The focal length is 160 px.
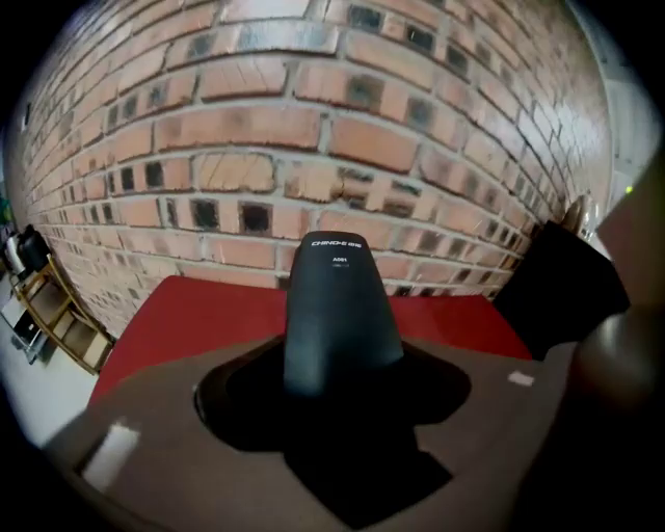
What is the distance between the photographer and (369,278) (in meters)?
0.107

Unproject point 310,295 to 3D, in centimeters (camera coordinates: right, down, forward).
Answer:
(-1.6, 2.1, 9.8)

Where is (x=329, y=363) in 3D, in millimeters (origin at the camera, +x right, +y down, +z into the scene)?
(-3, 56, 78)

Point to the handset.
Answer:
(341, 309)

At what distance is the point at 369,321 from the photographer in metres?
0.093

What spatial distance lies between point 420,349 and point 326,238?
102 millimetres

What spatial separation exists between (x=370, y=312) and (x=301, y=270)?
0.054 m

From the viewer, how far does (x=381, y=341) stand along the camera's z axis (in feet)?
0.289

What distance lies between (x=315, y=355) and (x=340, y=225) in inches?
8.80

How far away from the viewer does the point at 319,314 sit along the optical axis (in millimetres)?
92

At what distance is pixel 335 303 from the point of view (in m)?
0.095

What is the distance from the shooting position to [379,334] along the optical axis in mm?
90

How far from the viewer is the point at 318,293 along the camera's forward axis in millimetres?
98

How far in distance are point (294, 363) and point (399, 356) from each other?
64mm

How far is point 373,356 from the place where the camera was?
0.268 feet
